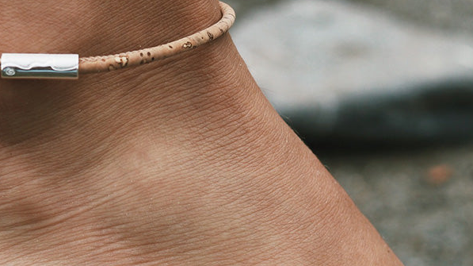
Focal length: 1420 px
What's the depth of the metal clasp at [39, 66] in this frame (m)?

About 0.329 metres

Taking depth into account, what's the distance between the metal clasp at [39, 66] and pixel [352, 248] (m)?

About 0.101 metres

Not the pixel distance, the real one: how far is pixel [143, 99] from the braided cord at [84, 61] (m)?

About 0.022 metres

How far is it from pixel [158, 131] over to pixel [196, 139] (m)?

About 0.011 metres

